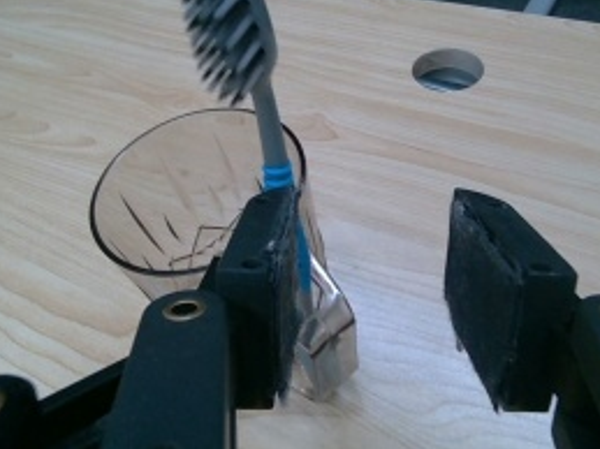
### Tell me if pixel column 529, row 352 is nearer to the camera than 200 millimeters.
Yes.

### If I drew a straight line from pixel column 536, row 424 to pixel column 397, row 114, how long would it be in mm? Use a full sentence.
The estimated distance from pixel column 397, row 114 to pixel column 536, row 424 is 203 millimeters.

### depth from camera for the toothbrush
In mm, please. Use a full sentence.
The camera is separated from the toothbrush by 104 millimeters.

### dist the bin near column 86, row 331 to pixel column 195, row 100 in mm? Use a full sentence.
I can't spot any bin.

